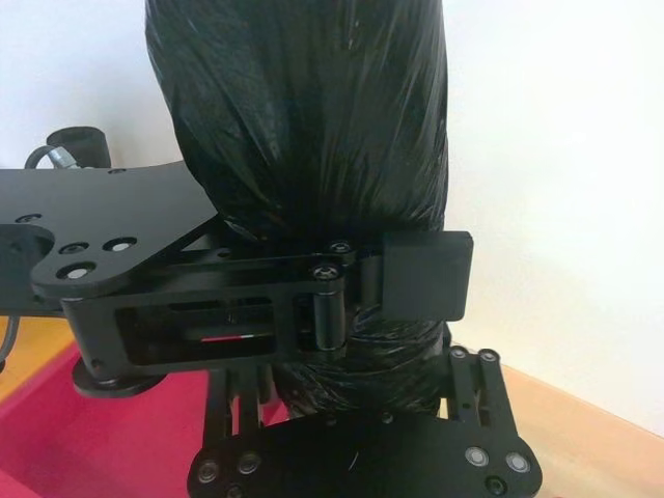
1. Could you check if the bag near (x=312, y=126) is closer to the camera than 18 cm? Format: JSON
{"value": true}
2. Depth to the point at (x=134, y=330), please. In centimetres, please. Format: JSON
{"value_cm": 8.1}
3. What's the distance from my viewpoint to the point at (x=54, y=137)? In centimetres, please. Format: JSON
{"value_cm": 35.6}
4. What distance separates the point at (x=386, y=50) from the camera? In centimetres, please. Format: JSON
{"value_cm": 7.3}
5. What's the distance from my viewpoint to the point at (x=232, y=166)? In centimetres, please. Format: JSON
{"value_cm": 8.4}
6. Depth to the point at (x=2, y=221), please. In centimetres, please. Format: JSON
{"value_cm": 8.6}
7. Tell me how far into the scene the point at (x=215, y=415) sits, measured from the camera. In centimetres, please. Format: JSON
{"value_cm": 12.7}
